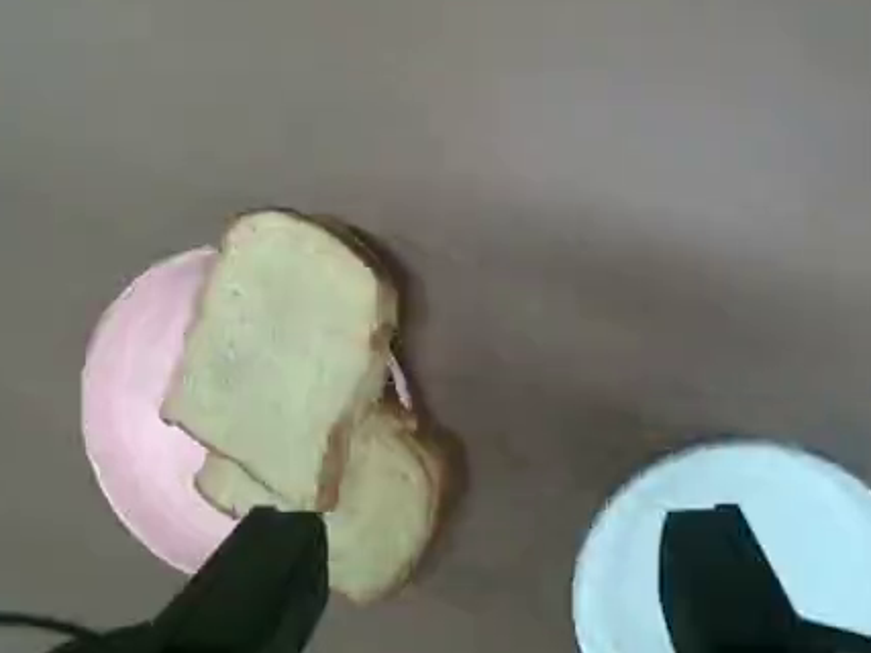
(1) What width must the gripper clear to close on the bread slice at column 294, row 319? I need it in cm.
Solution: 11.2 centimeters.
(2) Compare the pink plate at column 145, row 462 with the bread slice at column 294, row 319: which one is closer to the camera?
Solution: The bread slice.
